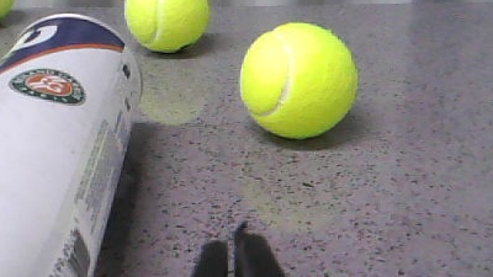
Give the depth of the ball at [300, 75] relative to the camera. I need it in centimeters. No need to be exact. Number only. 31
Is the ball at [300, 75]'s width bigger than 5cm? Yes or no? yes
